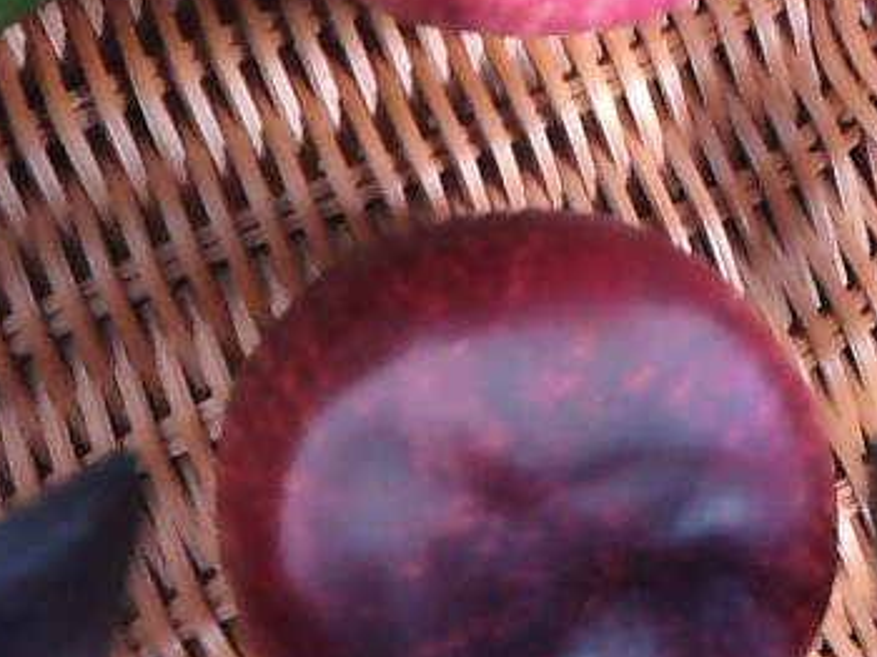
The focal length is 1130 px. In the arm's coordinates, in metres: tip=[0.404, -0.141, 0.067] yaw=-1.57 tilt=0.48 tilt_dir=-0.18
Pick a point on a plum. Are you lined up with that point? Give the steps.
Plum: pixel (527, 505)
Where the gripper would land: (516, 475)
Error right in the picture ≈ -0.002 m
Error up in the picture ≈ 0.001 m
Picture right, in the arm's axes = (cos(yaw), sin(yaw)) = (cos(-1.57), sin(-1.57)) = (0.001, -1.000)
Picture up, in the arm's axes = (-sin(yaw), cos(yaw)) = (1.000, 0.001)
Move = error right × picture right + error up × picture up = -0.002 × (0.001, -1.000) + 0.001 × (1.000, 0.001) = (0.001, 0.002) m
New position = tip + move = (0.404, -0.141) + (0.001, 0.002) = (0.405, -0.139) m
Length of the move = √(0.001² + 0.002²) = 0.002 m
Lined up (within 0.02 m)? 0.002 < 0.02, so yes
